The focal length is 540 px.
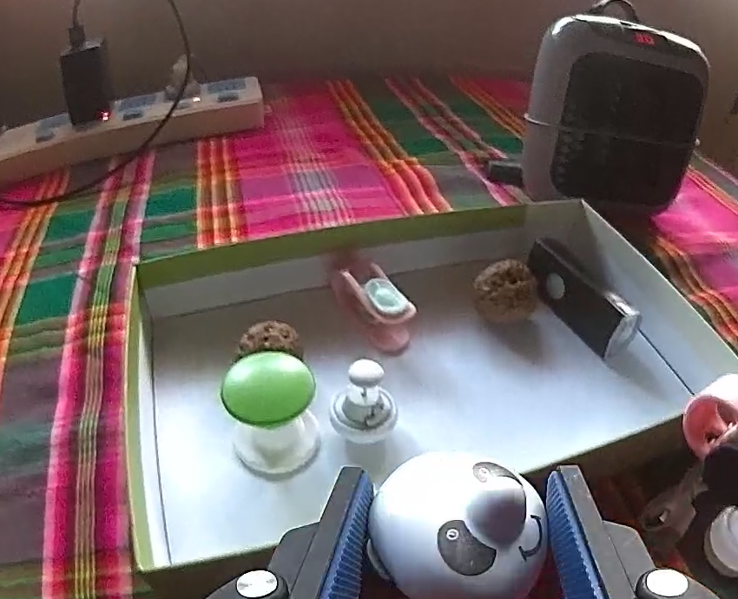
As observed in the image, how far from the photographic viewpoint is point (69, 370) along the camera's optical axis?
227 mm

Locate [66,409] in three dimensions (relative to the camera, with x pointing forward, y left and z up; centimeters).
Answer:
(21.0, 13.8, -4.5)

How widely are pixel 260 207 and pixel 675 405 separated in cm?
26.1

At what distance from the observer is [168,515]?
17.3 cm

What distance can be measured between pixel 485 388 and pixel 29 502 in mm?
201

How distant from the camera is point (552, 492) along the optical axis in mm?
105

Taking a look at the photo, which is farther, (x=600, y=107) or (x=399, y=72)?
(x=399, y=72)

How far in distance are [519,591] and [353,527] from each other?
0.037 metres

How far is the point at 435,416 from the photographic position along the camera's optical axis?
0.211 m

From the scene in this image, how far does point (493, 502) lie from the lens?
0.324ft

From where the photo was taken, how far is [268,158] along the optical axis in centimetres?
38.5

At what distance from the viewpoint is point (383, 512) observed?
10.7cm

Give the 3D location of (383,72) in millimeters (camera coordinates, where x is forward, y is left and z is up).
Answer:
(569, -9, 257)

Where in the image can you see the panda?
(464,536)

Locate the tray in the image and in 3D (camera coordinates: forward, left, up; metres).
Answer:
[624,439], at (0.162, -0.086, -0.047)

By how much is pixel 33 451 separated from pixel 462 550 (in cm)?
19.1

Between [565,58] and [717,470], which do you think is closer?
[717,470]

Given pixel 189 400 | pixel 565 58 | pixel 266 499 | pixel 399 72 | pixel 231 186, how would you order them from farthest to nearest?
pixel 399 72 → pixel 231 186 → pixel 565 58 → pixel 189 400 → pixel 266 499

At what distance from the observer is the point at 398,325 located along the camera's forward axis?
24.6 centimetres
